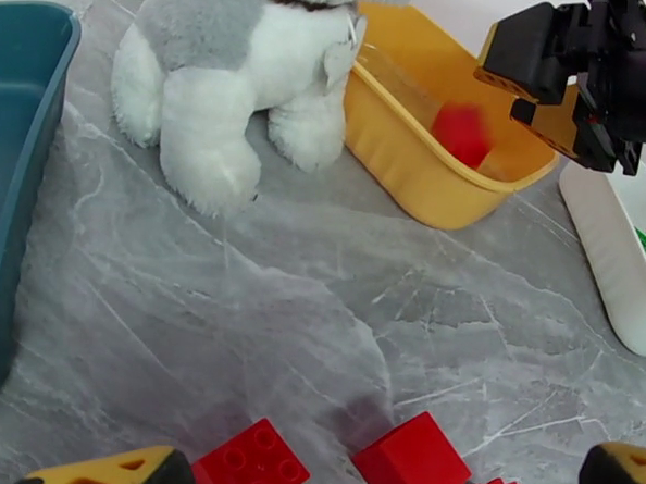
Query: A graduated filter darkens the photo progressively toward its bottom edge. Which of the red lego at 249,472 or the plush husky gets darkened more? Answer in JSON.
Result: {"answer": "the red lego"}
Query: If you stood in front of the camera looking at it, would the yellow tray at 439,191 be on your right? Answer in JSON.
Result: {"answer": "no"}
